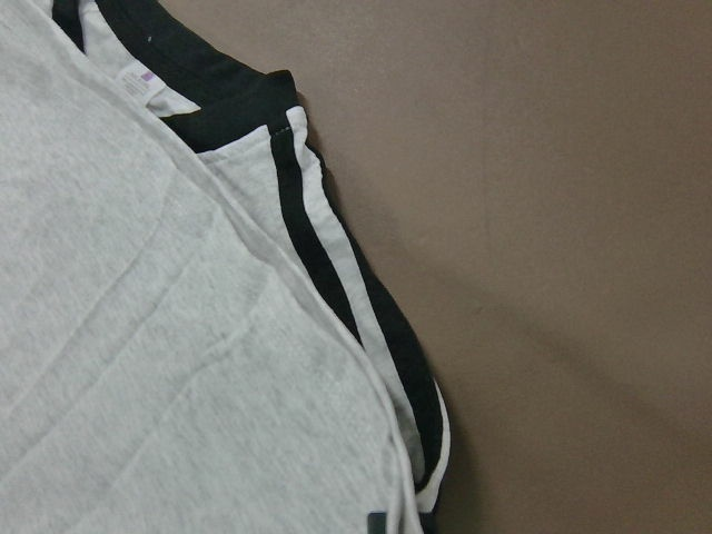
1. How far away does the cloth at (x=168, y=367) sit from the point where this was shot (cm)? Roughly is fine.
roughly 22 centimeters
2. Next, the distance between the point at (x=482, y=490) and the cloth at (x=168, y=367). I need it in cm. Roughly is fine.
roughly 14 centimeters
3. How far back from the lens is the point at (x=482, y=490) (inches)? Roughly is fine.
roughly 7 inches
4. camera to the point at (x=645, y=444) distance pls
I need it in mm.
roughly 172 millimeters
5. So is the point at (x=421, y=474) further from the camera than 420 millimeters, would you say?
nope
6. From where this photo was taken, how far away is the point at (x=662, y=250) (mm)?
roughly 182 millimeters
